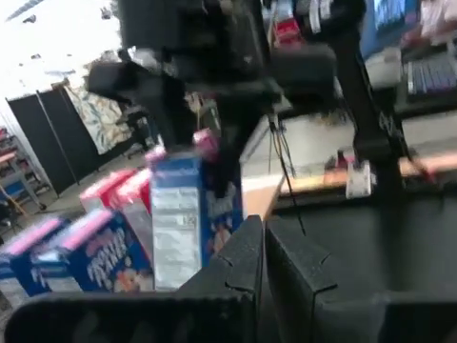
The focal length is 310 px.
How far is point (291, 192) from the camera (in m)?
0.749
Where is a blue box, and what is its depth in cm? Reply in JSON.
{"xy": [197, 219], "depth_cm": 21.2}
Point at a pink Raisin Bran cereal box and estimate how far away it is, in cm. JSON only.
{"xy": [93, 261], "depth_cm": 25.6}
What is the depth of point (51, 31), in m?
4.377
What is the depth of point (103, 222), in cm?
27.3
